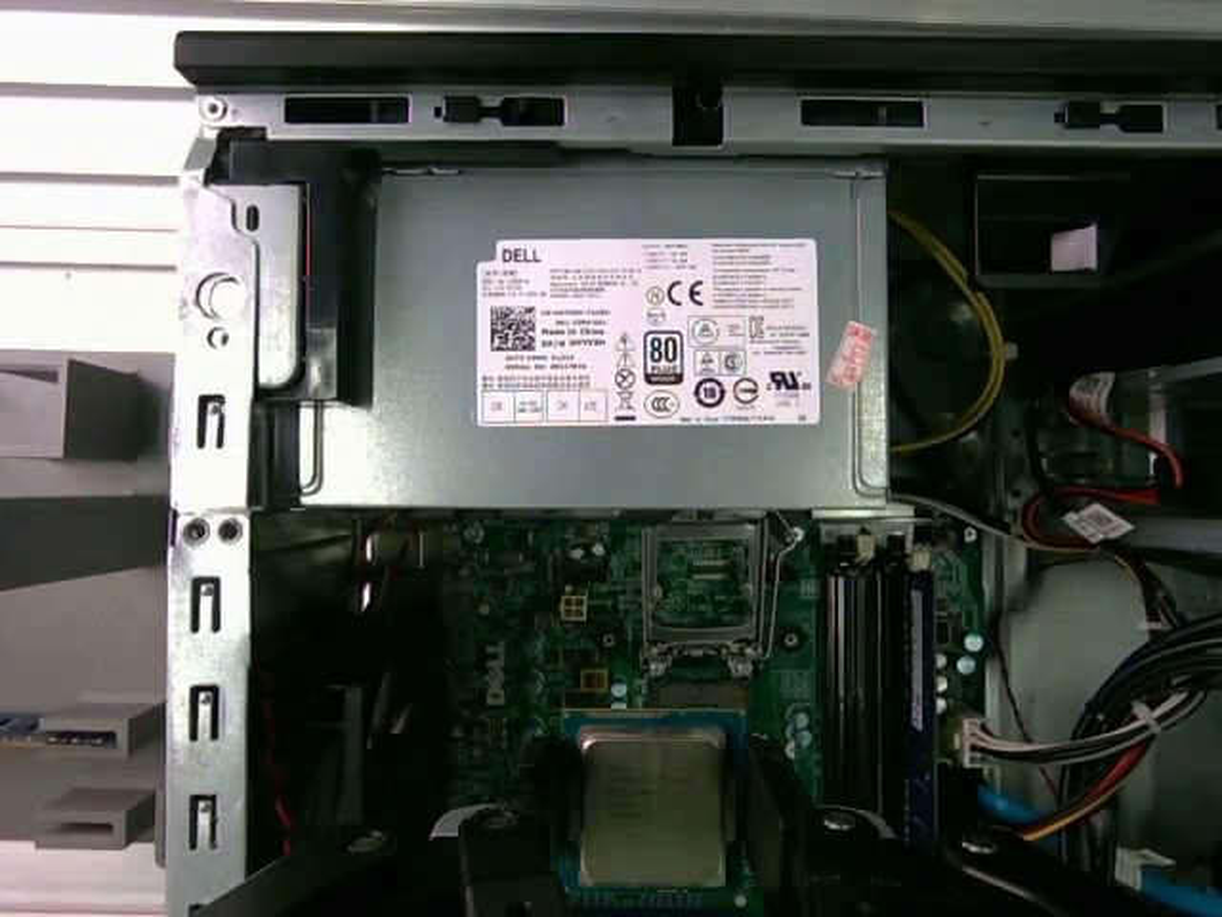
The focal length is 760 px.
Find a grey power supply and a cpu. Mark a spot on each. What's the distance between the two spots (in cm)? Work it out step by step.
Grey power supply: at (611, 335), depth ≈ 17.1 cm
Cpu: at (653, 805), depth ≈ 15.1 cm
Offset in the image plane ≈ 9.8 cm
Depth offset = 17.1 − 15.1 = 2.0 cm
Distance = √(offset in the image plane² + depth offset²) = √(9.8² + 2.0²) = 10.0 cm
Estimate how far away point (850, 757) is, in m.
0.31
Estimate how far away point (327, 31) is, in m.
0.16
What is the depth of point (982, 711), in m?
0.32
